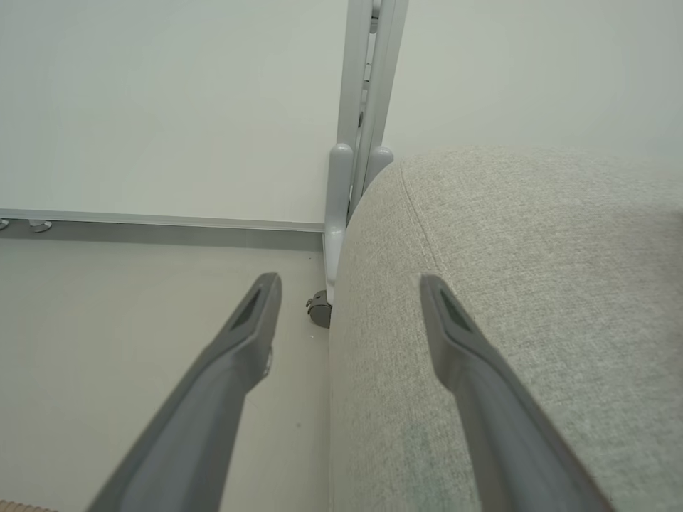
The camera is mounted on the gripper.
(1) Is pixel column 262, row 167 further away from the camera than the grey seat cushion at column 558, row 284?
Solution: Yes.
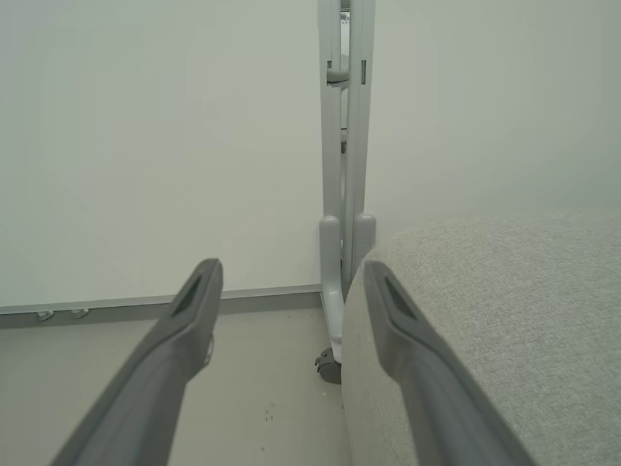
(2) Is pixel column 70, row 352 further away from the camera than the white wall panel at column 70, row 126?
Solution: Yes.
